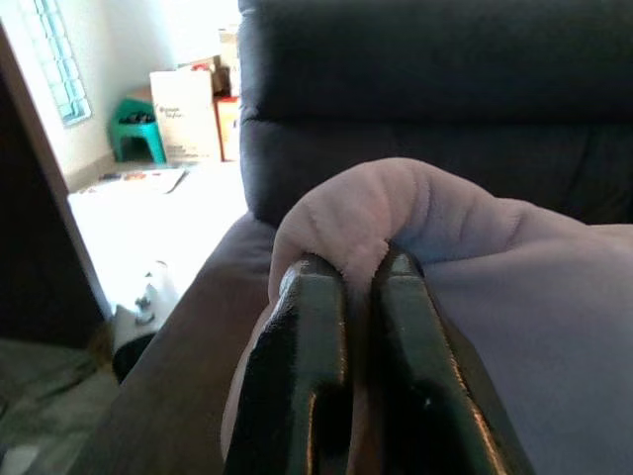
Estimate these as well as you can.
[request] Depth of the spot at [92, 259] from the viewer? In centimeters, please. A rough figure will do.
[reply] Close to 100 centimeters.
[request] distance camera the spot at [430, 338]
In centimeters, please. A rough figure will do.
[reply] 6 centimeters from the camera.
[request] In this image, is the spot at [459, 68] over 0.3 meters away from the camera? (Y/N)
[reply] Y
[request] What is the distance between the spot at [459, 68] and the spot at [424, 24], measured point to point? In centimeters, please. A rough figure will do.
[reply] Looks like 8 centimeters.
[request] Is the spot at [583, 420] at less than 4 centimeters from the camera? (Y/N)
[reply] N
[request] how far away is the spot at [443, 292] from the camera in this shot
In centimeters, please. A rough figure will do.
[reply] Looks like 10 centimeters.
